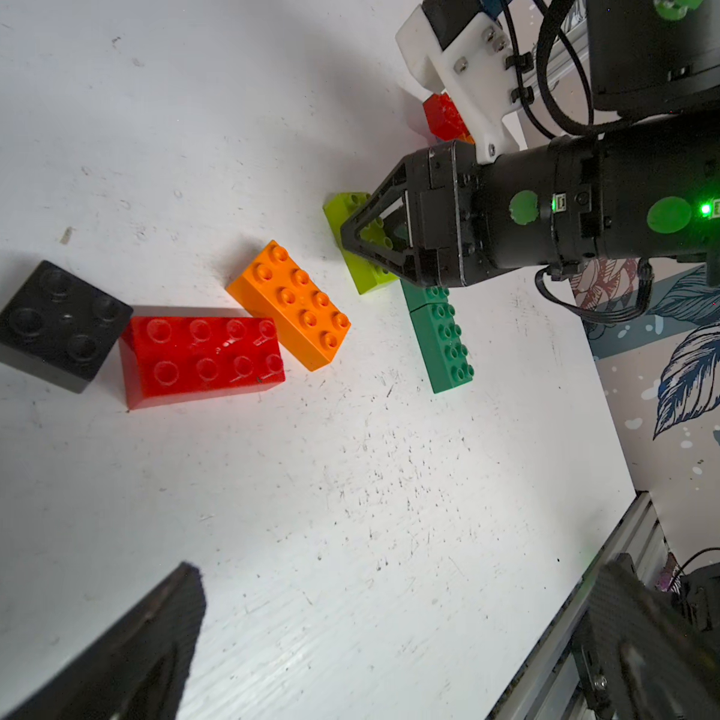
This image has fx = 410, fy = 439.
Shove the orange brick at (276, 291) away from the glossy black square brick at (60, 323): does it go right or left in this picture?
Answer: right
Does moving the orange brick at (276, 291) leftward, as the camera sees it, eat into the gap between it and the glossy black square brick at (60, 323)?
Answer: yes
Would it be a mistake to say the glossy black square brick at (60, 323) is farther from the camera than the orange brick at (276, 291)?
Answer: yes
